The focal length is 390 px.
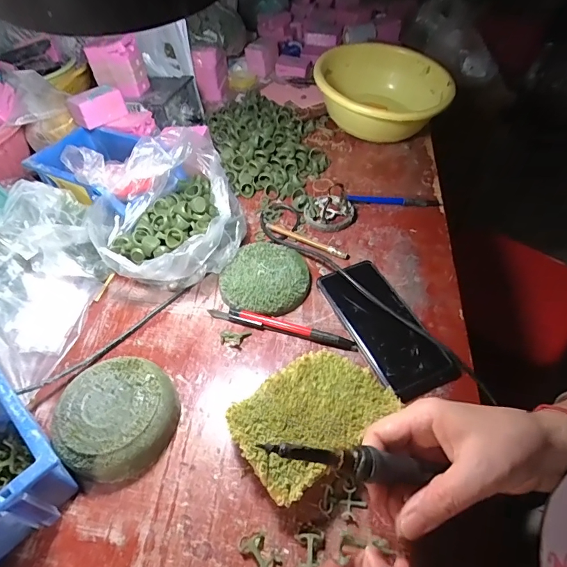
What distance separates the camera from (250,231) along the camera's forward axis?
21.57 inches

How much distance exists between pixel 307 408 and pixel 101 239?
1.060 ft

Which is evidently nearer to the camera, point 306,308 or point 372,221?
point 306,308

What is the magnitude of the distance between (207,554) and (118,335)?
0.790 feet

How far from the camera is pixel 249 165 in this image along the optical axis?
59.4 cm

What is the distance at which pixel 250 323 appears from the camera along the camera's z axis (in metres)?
0.437

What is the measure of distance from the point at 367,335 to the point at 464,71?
906 millimetres

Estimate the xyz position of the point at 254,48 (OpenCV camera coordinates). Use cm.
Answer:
(-6.4, -51.9, 86.9)

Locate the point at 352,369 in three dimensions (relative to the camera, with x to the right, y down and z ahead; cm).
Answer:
(6.5, 8.0, 36.5)

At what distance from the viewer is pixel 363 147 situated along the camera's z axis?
683 mm

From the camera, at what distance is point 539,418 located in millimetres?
273

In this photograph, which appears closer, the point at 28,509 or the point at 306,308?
the point at 28,509

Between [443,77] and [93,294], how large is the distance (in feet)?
2.212

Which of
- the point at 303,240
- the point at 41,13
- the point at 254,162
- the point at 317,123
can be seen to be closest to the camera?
the point at 41,13

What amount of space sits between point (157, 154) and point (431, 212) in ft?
1.247

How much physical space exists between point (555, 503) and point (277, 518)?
0.644 ft

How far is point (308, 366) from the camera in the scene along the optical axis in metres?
0.363

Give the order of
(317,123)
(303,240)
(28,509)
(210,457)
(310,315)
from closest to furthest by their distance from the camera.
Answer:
(28,509) → (210,457) → (310,315) → (303,240) → (317,123)

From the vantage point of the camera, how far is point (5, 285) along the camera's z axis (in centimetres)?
44.3

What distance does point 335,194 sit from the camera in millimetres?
577

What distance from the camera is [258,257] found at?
47.8 cm

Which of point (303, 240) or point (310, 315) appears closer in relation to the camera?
point (310, 315)

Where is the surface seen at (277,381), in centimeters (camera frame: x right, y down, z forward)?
(-0.5, 8.7, 35.1)
